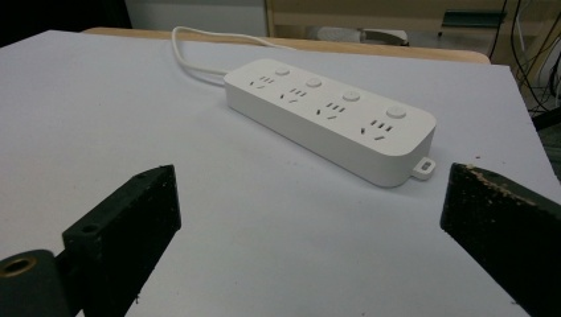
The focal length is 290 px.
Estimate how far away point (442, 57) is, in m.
0.425
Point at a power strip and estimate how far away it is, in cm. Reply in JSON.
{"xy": [331, 119], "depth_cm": 23.0}
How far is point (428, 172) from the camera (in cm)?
21.1
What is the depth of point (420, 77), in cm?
33.8
